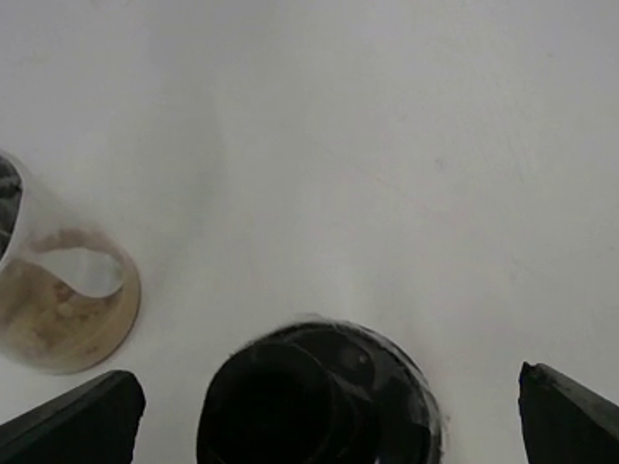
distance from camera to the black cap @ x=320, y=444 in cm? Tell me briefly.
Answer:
Looks like 11.4 cm.
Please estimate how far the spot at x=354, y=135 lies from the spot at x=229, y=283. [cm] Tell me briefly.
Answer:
I'd say 8.8 cm.
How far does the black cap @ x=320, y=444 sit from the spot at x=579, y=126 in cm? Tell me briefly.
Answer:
They're about 22.5 cm apart.
